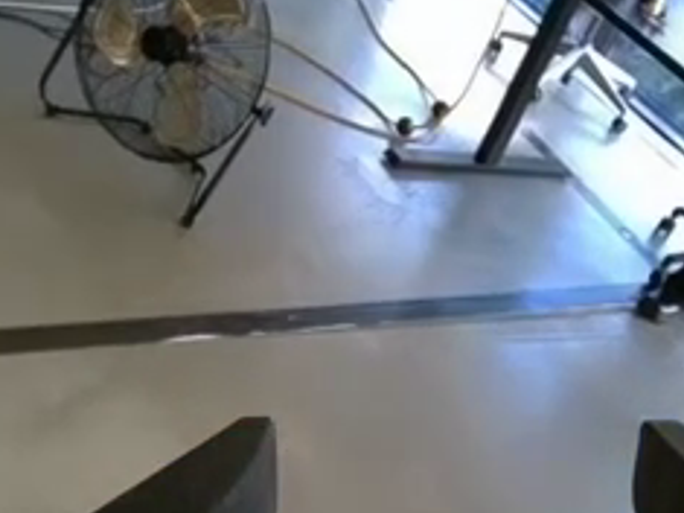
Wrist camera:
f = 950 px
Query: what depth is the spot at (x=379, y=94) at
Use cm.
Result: About 327.0cm
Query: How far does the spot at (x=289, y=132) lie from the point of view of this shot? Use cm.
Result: About 282.7cm
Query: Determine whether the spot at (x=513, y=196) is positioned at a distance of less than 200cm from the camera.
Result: No
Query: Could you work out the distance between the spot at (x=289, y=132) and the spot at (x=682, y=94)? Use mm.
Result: About 1803mm
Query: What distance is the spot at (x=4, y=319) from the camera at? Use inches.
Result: About 72.0in
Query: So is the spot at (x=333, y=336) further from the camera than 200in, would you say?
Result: No
